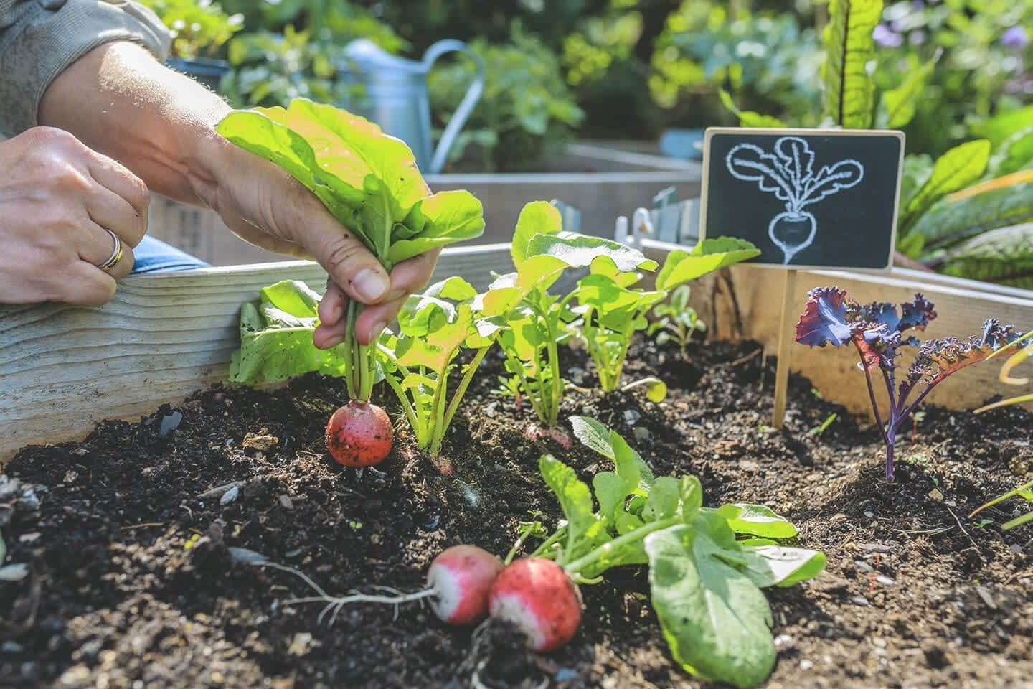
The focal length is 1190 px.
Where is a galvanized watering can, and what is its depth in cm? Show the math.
Pixel: (409, 96)
Edge pixels: (348, 44), (455, 138)
Size in the image = sqrt((455 - 348)**2 + (138 - 44)**2) = 142 px
True size ~ 14.5 cm
Depth = focal length * true size / size in the image = 1190 * 14.5 / 142 = 121.5 cm
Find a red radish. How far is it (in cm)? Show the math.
Pixel: (537, 602)
Edge pixels: (503, 569), (573, 635)
Size in the image = sqrt((573 - 503)**2 + (635 - 569)**2) = 96 px
True size ~ 4.1 cm
Depth = focal length * true size / size in the image = 1190 * 4.1 / 96 = 50.8 cm
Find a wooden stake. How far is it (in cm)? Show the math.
Pixel: (784, 349)
Edge pixels: (778, 428), (790, 270)
Size in the image = sqrt((790 - 778)**2 + (428 - 270)**2) = 158 px
True size ~ 9.8 cm
Depth = focal length * true size / size in the image = 1190 * 9.8 / 158 = 73.8 cm
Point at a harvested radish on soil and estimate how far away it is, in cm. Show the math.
Pixel: (443, 587)
Edge pixels: (243, 560), (493, 583)
Size in the image = sqrt((493 - 243)**2 + (583 - 560)**2) = 251 px
True size ~ 10.9 cm
Depth = focal length * true size / size in the image = 1190 * 10.9 / 251 = 51.7 cm
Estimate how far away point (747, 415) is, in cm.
76.7
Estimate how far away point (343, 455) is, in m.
0.592
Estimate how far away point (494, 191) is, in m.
1.146
